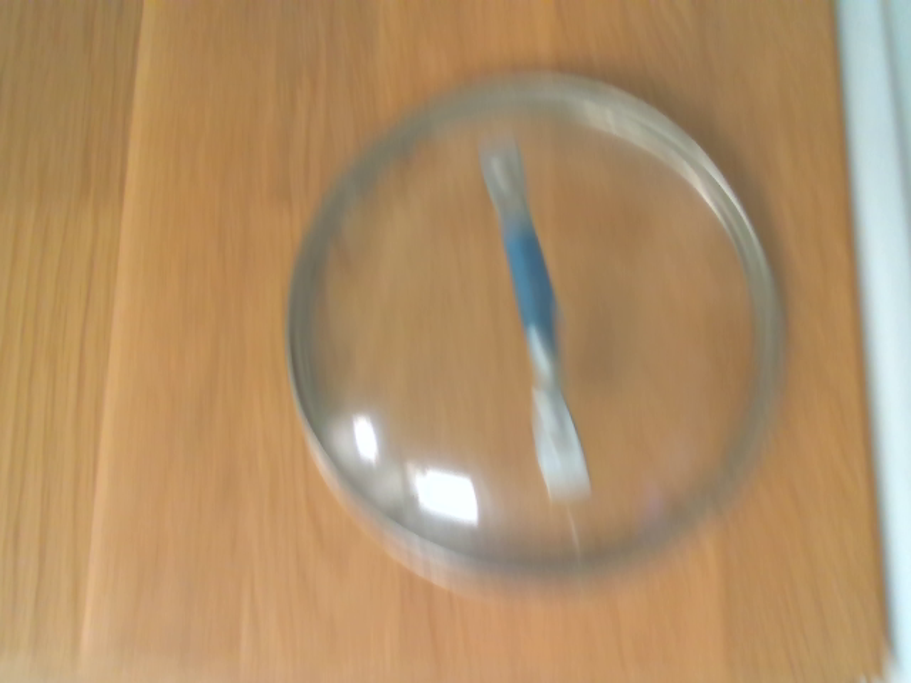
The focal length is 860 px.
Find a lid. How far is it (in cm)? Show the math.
Position in the image: (624, 323)
Edges: (461, 91), (601, 565)
Apparent size = √((601 - 461)² + (565 - 91)²) = 494 px
Real size ≈ 17.2 cm
Depth = focal length × real size / apparent size = 860 × 17.2 / 494 = 29.9 cm
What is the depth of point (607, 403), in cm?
29.3
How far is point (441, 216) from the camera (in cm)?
30.5
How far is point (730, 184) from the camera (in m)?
0.304
